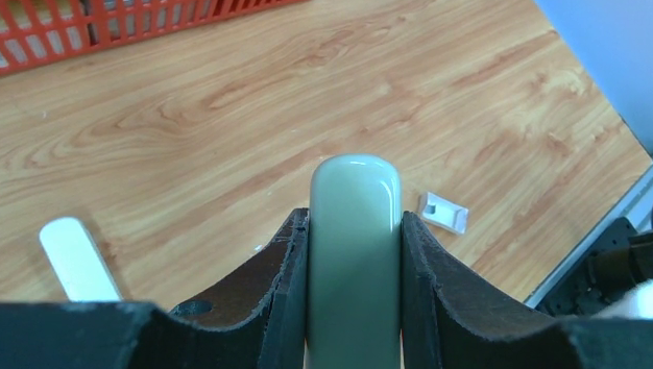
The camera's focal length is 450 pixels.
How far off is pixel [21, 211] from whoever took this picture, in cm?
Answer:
Depth: 38.0 cm.
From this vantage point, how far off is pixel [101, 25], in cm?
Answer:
Approximately 39.1 cm.
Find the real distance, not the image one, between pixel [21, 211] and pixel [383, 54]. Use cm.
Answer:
Somewhere around 40.2 cm.
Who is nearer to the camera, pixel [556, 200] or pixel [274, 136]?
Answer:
Pixel [274, 136] is closest.
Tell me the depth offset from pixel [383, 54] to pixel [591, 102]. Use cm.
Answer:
It's 10.3 cm farther away.
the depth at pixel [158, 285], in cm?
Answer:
Close to 39.3 cm.
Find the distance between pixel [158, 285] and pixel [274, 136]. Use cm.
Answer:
It comes to 17.8 cm.
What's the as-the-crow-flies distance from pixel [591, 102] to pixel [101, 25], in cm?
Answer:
Just about 65.3 cm.
